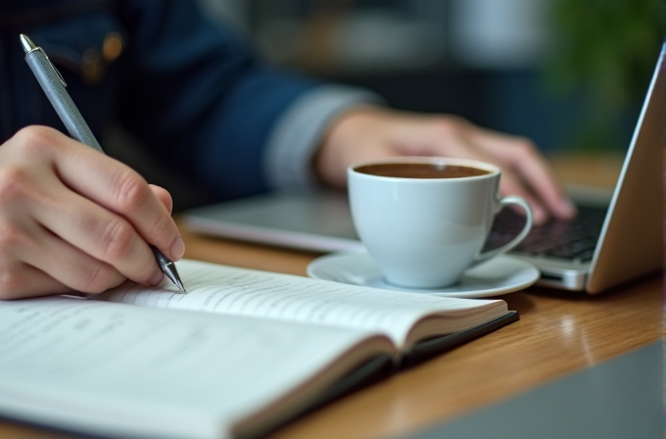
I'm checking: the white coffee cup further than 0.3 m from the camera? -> Yep
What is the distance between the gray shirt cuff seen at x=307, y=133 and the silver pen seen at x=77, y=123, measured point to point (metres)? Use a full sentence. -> The segment joining the gray shirt cuff seen at x=307, y=133 and the silver pen seen at x=77, y=123 has a length of 0.398 m.
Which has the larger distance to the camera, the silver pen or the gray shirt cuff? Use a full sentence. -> Between the silver pen and the gray shirt cuff, the object deeper in the scene is the gray shirt cuff.
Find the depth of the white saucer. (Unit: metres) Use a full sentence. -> The depth of the white saucer is 0.677 m.
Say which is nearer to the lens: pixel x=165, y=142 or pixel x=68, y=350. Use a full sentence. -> When pixel x=165, y=142 and pixel x=68, y=350 are compared by distance to the camera, the closer is pixel x=68, y=350.
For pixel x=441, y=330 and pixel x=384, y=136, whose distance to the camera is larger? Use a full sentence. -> Out of pixel x=441, y=330 and pixel x=384, y=136, the one further from the camera is pixel x=384, y=136.
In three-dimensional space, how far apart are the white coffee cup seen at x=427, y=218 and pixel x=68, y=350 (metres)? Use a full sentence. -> Pixel x=68, y=350 lies at a distance from the white coffee cup seen at x=427, y=218 of about 0.210 m.
